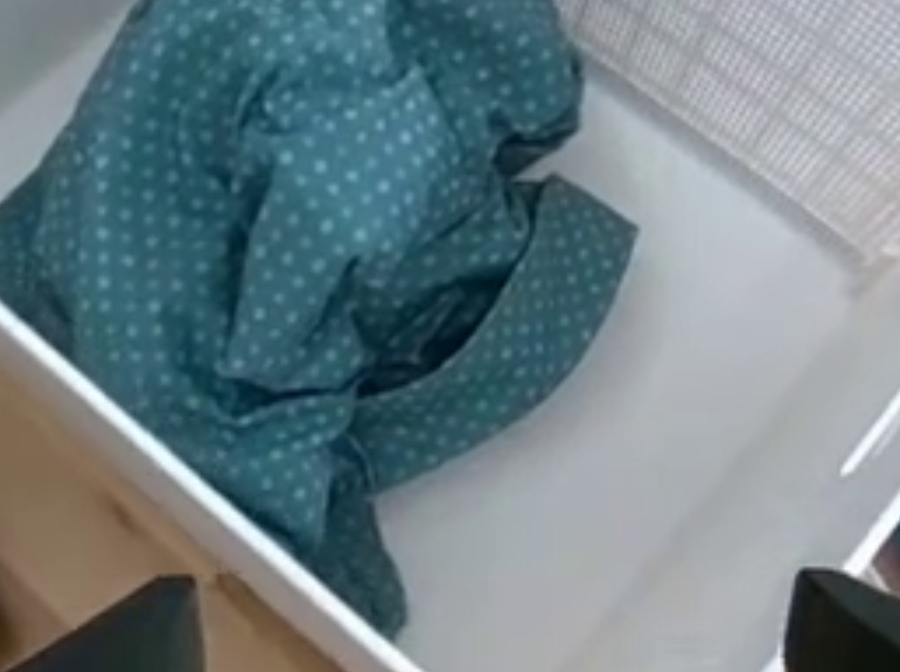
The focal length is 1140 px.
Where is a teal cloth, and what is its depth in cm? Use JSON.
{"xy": [299, 194], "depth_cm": 33.3}
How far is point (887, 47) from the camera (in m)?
0.391
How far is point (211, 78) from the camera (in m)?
0.352
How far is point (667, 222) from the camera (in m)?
0.479
